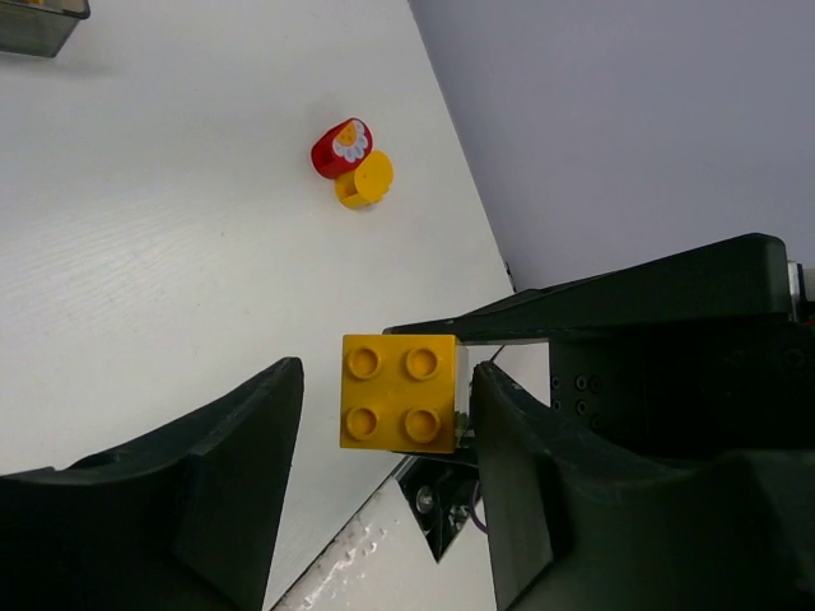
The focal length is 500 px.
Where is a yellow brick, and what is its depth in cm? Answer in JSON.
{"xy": [399, 393], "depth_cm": 13.3}
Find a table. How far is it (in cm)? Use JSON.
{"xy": [153, 231], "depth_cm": 36.8}
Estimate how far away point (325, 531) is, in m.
0.45
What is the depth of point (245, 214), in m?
0.43
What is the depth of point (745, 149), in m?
0.55
